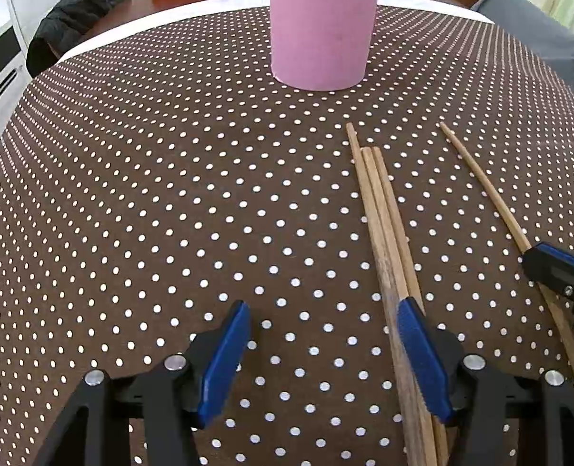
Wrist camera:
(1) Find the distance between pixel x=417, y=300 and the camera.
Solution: The depth is 12.5cm.
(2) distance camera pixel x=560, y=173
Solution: Pixel x=560, y=173 sits about 16.4cm away.
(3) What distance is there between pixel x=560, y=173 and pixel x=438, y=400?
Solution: About 23.6cm apart.
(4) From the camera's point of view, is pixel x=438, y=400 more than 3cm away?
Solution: Yep
